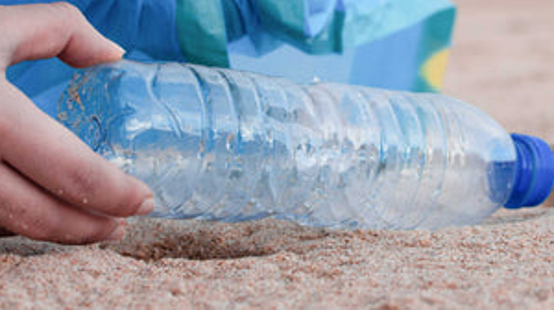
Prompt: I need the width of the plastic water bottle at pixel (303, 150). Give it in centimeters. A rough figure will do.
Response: 6 centimeters

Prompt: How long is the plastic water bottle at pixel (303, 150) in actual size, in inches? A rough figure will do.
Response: 9 inches

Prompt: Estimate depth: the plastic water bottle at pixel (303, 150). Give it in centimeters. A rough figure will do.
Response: 50 centimeters

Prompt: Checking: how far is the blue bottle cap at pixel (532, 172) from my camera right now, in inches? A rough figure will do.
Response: 19 inches

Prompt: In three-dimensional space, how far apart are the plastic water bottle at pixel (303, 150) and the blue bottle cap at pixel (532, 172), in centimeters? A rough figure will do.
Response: 10 centimeters

